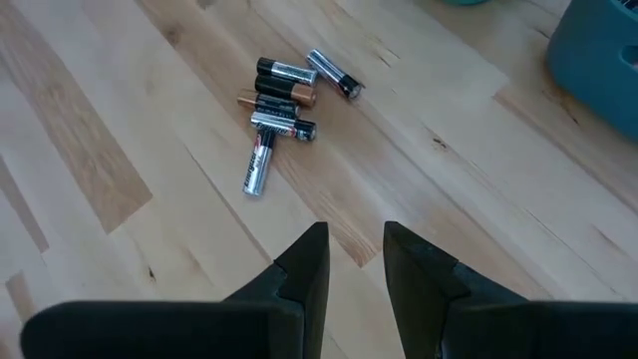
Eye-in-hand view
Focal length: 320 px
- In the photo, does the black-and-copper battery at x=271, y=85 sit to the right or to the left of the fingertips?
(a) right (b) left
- (b)
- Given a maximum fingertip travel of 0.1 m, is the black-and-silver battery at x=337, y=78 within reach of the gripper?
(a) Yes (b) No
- (b)
